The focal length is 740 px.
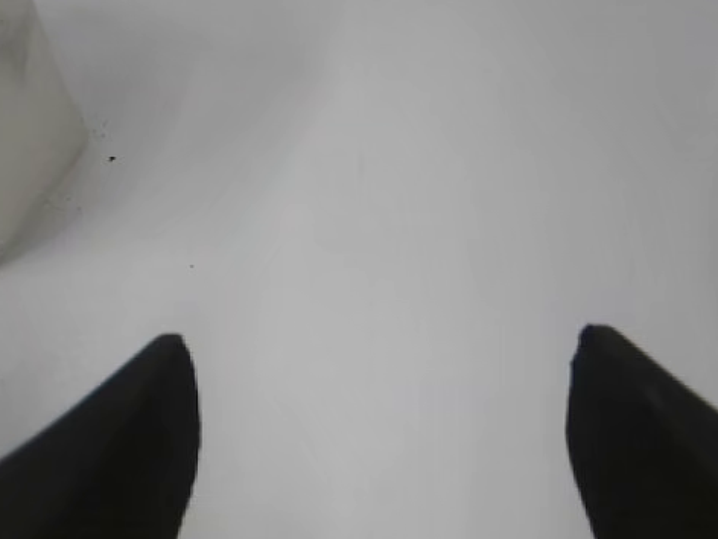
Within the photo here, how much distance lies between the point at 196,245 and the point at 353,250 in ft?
0.27

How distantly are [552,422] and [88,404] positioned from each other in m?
0.29

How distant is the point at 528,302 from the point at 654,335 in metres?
0.07

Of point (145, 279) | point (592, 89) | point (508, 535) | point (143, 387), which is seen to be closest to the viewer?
point (143, 387)

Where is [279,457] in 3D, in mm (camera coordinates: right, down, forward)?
(-35, 84, 341)

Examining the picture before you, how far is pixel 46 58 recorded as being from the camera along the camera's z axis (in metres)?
0.37

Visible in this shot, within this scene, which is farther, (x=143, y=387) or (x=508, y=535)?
(x=508, y=535)

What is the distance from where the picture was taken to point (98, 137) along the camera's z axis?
1.441ft

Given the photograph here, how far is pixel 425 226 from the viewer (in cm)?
41.1

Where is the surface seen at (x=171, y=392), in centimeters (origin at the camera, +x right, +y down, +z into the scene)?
(-2.6, 1.7, 10.7)

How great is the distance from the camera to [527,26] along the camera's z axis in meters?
0.50

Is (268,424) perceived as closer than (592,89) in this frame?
Yes

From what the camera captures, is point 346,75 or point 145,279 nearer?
point 145,279

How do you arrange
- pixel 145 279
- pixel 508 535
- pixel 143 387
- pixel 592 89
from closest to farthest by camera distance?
pixel 143 387, pixel 508 535, pixel 145 279, pixel 592 89

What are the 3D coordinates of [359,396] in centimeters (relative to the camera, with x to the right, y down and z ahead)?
(0.1, 6.0, 35.7)

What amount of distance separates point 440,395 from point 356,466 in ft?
0.17

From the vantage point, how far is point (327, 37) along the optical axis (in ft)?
1.61

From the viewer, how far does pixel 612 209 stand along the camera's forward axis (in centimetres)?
42.0

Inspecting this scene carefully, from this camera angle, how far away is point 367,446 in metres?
0.34

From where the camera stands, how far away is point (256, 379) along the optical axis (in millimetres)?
361

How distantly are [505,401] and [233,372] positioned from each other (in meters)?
0.13

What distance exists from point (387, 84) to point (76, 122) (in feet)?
0.60

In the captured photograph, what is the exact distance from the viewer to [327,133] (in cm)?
44.6
